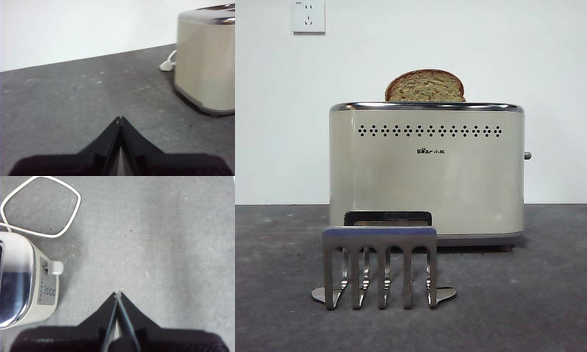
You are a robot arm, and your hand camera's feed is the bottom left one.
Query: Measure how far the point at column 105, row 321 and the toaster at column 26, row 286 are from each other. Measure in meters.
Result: Roughly 0.212 m
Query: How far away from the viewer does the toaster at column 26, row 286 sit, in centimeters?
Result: Roughly 24.9 cm
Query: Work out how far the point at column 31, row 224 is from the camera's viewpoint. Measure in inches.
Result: Roughly 18.1 in
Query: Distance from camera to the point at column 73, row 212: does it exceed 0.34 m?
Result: Yes
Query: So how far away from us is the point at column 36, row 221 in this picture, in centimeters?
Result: Roughly 46.4 cm
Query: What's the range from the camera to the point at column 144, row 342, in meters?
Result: Roughly 0.060 m
